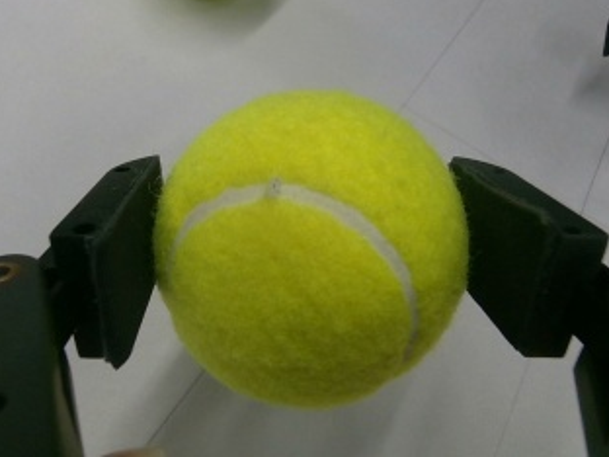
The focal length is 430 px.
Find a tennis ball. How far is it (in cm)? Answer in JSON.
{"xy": [309, 229], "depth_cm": 7.5}
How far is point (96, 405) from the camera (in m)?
0.13
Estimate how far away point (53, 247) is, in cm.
7.5
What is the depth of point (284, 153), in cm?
7.9
